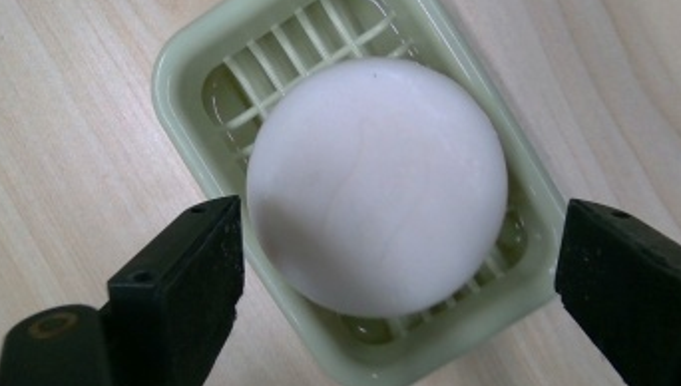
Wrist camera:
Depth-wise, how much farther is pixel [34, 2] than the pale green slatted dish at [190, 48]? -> 32 millimeters
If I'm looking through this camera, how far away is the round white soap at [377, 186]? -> 104 millimeters
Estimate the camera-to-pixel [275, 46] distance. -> 137 millimeters
